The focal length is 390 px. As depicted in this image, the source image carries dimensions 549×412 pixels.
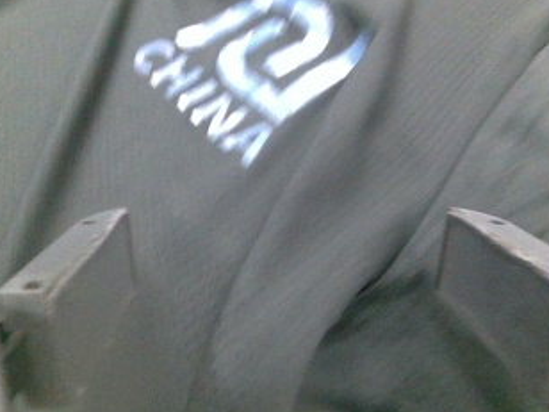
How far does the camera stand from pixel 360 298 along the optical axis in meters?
0.111

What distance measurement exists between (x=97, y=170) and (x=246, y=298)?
85 millimetres

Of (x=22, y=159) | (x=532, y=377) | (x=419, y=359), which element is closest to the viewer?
(x=532, y=377)

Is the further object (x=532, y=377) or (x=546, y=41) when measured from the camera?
(x=546, y=41)

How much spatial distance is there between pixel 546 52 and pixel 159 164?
0.175 meters

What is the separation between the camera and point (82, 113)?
0.160 m

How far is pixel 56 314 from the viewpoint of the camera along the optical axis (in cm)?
6.4

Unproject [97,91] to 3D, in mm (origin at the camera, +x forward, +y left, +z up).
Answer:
(166, 79, 51)

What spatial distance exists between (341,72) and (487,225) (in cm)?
10.5

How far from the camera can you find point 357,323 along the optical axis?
108 millimetres

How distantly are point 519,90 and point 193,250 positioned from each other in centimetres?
14.8

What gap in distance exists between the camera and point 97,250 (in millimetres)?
79

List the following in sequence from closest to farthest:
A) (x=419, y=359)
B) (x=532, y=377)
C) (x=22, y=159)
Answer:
(x=532, y=377) < (x=419, y=359) < (x=22, y=159)

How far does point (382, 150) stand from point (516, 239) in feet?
0.241

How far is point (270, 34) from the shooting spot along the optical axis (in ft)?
0.593

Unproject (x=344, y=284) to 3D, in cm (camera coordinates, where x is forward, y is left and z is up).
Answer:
(10.8, -1.9, -2.2)

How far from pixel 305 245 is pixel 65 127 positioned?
0.370 ft

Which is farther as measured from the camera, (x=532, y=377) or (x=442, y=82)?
(x=442, y=82)

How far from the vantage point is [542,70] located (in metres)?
0.172

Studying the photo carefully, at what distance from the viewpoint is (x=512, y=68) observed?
0.561 feet

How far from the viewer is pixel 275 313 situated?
103 millimetres

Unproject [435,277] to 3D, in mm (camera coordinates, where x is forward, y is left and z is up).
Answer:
(110, -44, -20)

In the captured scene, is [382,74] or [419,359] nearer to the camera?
[419,359]
